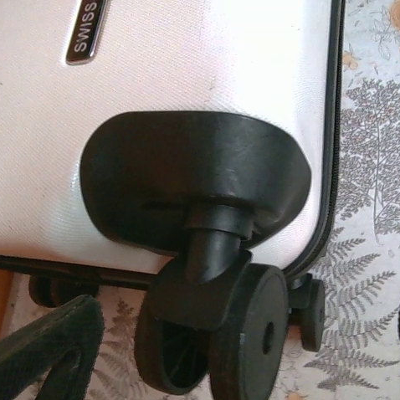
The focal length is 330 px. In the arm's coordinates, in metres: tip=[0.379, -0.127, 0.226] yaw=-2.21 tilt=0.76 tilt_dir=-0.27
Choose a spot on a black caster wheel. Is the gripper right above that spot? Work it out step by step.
Black caster wheel: at (236, 335)
Going straight down, the gripper lands at: (254, 311)
Offset right in the picture ≈ -0.004 m
Offset up in the picture ≈ -0.006 m
Picture right, in the arm's axes = (cos(yaw), sin(yaw)) = (cos(-2.21), sin(-2.21)) = (-0.597, -0.803)
Picture up, in the arm's axes = (-sin(yaw), cos(yaw)) = (0.803, -0.597)
Move = offset right · picture right + offset up · picture up = -0.004 · (-0.597, -0.803) + (-0.006) · (0.803, -0.597) = (-0.002, 0.007) m
Goal = tip + move = (0.379, -0.127) + (-0.002, 0.007) = (0.377, -0.120) m
Length of the move = √((-0.002)² + 0.007²) = 0.007 m
Lined up (within 0.02 m)? 0.007 < 0.02, so yes
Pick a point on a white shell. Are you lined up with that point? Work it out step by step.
White shell: at (193, 59)
Going straight down, the gripper lands at: (254, 311)
Offset right in the picture ≈ -0.018 m
Offset up in the picture ≈ 0.085 m
Picture right, in the arm's axes = (cos(yaw), sin(yaw)) = (cos(-2.21), sin(-2.21)) = (-0.597, -0.803)
Picture up, in the arm's axes = (-sin(yaw), cos(yaw)) = (0.803, -0.597)
Move = offset right · picture right + offset up · picture up = -0.018 · (-0.597, -0.803) + 0.085 · (0.803, -0.597) = (0.079, -0.036) m
Goal = tip + move = (0.379, -0.127) + (0.079, -0.036) = (0.458, -0.163) m
Length of the move = √(0.079² + (-0.036)²) = 0.087 m
Lined up (within 0.02 m)? 0.087 ≥ 0.02, so no
